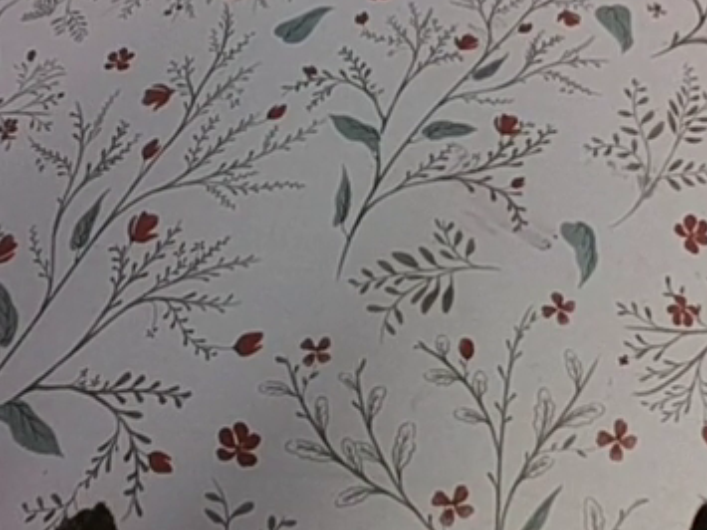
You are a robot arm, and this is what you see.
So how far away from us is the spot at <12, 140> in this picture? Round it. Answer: 0.32 meters from the camera.
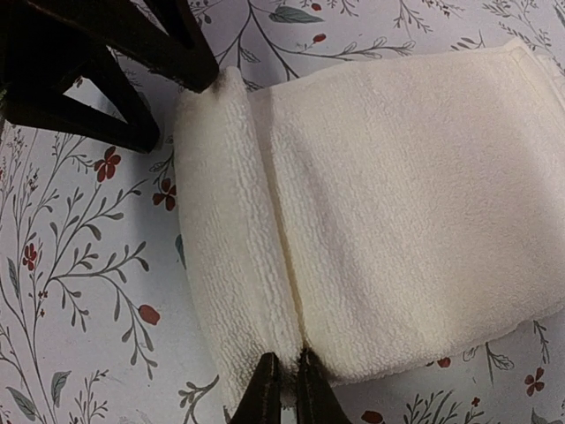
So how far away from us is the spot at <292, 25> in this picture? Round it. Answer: 0.15 meters from the camera.
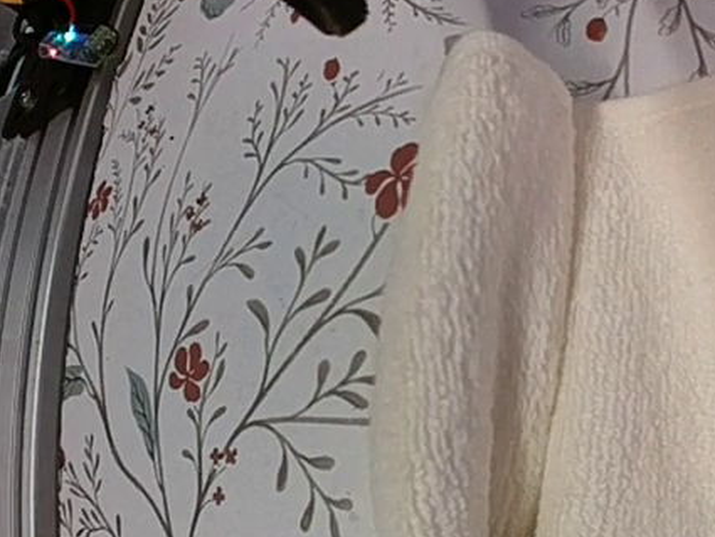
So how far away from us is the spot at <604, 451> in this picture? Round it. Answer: 0.08 meters from the camera.
